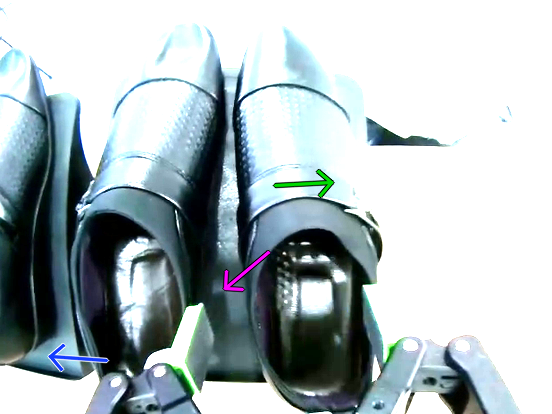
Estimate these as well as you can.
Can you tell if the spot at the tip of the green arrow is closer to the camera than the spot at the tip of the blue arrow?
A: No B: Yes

B

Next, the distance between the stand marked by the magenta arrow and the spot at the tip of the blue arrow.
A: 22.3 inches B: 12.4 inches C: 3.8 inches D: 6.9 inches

D

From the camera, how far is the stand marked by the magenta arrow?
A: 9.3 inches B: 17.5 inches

A

